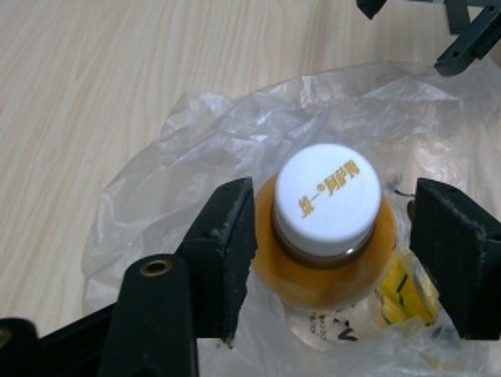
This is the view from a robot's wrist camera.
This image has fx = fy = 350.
Please work out how wide the white cap is.
A) 145 mm
B) 45 mm
C) 81 mm
D) 25 mm
D) 25 mm
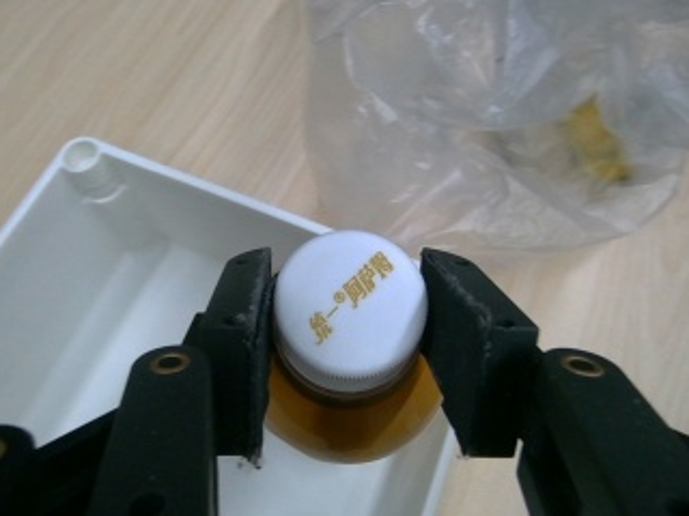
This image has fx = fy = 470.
Please work out how wide the bottle is.
A) 13 mm
B) 6 mm
C) 28 mm
C) 28 mm
